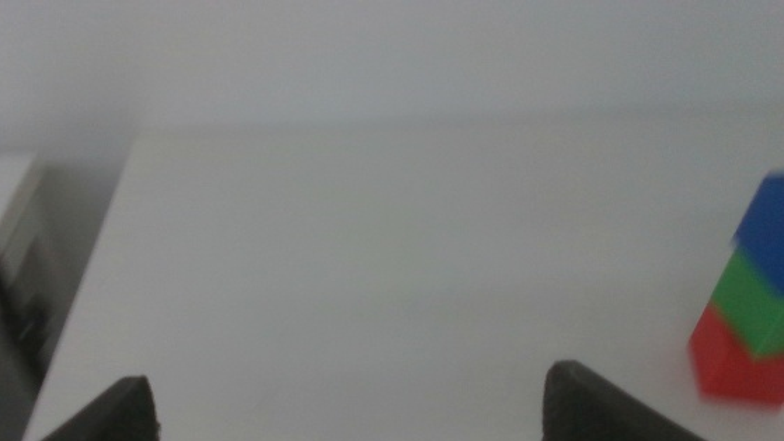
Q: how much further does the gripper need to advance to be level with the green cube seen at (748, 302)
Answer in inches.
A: ~9.9 in
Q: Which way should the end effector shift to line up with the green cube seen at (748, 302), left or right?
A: right
